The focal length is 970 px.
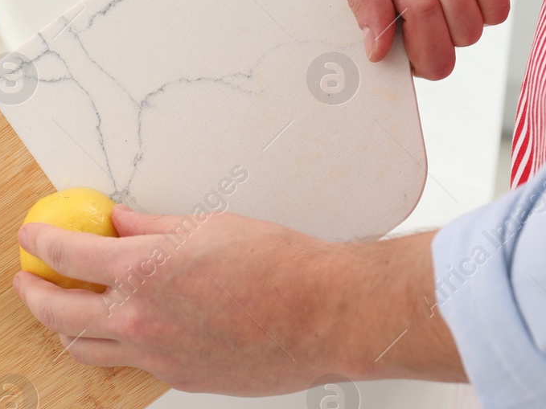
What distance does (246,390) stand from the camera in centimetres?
55

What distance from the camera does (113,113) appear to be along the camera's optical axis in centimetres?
63

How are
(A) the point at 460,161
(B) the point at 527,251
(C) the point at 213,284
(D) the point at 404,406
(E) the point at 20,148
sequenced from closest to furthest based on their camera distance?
(B) the point at 527,251
(C) the point at 213,284
(E) the point at 20,148
(D) the point at 404,406
(A) the point at 460,161

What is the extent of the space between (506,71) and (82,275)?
867mm

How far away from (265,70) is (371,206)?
0.38ft

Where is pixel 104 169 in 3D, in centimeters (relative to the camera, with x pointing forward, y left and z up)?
(63, 11, 2)

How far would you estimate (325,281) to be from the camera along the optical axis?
1.66 feet

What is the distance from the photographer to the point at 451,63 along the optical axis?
0.67 metres

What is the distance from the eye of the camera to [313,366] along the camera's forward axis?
52cm

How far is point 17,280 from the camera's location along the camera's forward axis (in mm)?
600

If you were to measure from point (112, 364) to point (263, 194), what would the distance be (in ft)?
0.49

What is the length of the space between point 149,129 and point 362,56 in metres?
0.15

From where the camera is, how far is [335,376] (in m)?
0.54

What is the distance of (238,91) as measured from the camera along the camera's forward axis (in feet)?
2.10

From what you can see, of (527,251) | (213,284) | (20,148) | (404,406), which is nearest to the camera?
(527,251)

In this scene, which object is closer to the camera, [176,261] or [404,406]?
[176,261]

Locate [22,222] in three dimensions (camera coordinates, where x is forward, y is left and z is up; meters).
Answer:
(0.63, 0.17, -0.01)

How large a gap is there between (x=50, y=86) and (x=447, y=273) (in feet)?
1.03

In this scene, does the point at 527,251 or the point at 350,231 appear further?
the point at 350,231

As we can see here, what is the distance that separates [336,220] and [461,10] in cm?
16

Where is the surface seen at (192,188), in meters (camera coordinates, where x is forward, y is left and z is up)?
(0.63, 0.05, 0.01)

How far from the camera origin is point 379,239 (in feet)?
1.96

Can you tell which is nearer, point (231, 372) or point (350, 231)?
point (231, 372)
